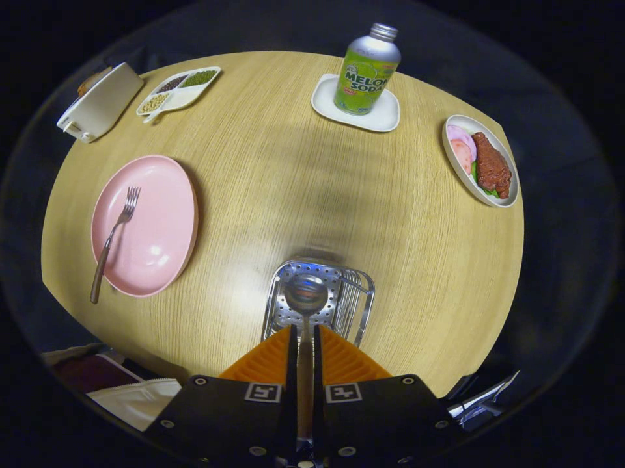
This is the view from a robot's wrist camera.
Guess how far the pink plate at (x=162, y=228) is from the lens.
Its depth is about 22.8 cm.
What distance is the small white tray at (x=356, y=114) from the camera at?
The depth is 26.0 cm.
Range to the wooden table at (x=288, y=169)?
That's 25.4 cm.
